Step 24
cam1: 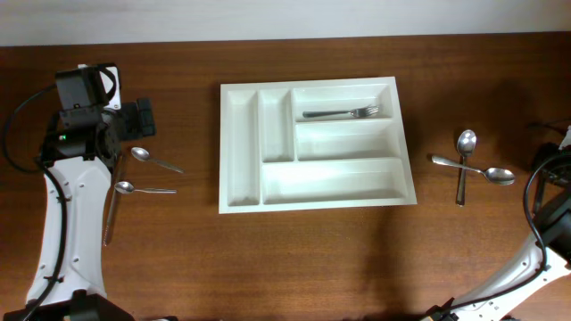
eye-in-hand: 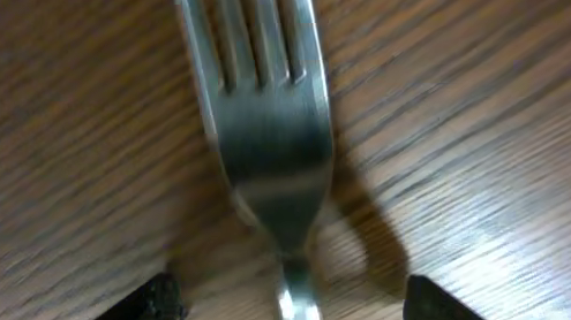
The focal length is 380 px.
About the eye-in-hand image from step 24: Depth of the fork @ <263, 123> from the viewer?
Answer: 3.2 inches
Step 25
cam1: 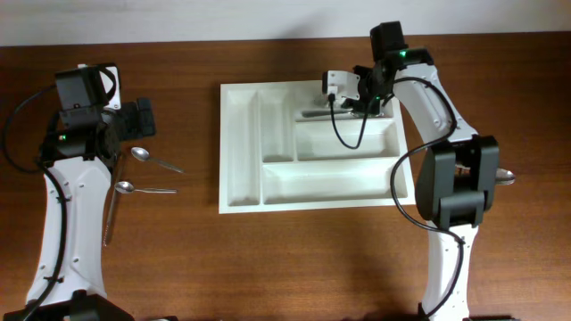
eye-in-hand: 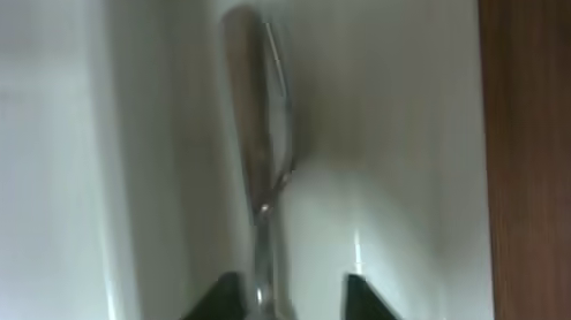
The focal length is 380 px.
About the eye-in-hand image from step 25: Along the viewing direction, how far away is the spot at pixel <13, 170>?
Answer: 5.2 inches
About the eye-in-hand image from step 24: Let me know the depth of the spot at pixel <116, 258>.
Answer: 3.6 inches
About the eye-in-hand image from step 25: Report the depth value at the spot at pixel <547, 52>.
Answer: 7.9 inches
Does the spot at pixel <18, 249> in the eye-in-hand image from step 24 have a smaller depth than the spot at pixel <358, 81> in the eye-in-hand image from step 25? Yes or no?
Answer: yes
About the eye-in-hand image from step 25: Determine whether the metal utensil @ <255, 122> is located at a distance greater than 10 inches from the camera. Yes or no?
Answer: no
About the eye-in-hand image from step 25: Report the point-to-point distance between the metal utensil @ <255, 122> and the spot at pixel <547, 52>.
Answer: 6.6 inches
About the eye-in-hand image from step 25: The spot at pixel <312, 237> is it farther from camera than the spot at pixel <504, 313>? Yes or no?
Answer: no
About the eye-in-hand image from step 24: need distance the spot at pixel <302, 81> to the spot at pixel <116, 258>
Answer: 2.5 inches
